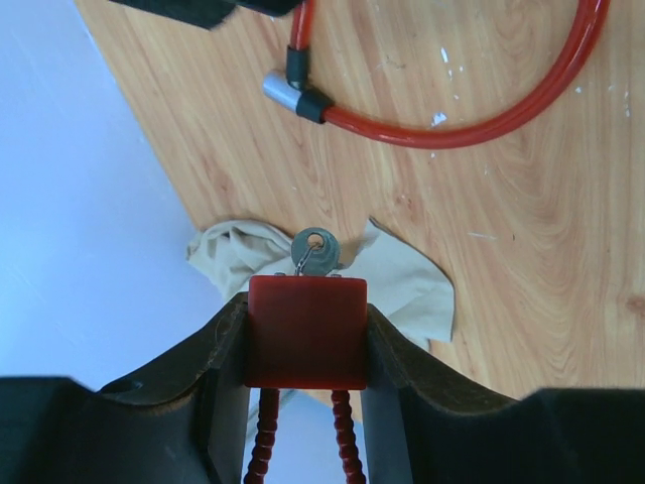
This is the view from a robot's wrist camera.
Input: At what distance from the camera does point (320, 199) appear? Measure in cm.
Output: 43.5
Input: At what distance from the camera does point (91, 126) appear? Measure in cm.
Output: 58.1
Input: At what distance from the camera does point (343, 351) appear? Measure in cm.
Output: 11.6
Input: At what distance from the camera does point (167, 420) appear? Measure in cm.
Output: 5.3
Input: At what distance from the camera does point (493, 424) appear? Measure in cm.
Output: 4.4
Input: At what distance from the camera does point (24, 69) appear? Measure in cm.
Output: 52.3
